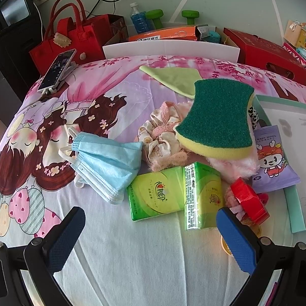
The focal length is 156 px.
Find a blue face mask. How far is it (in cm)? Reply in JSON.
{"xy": [107, 161], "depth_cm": 16.6}
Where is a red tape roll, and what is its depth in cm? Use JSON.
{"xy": [249, 202], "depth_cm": 12.1}
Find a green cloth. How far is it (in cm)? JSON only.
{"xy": [173, 76], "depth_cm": 28.3}
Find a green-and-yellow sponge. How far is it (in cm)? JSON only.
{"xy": [216, 119], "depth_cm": 13.7}
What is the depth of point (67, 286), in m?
0.130
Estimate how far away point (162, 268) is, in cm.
13.8
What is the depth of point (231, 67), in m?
0.298
